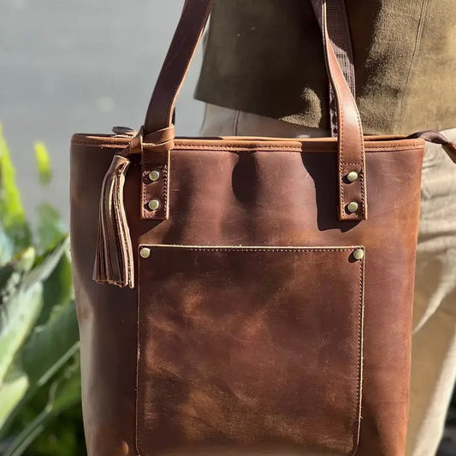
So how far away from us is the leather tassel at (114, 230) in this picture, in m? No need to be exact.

1.15

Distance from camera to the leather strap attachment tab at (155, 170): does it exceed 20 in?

Yes.

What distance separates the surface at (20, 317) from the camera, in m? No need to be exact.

1.57

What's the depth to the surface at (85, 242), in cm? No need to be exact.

121

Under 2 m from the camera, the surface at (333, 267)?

Yes.

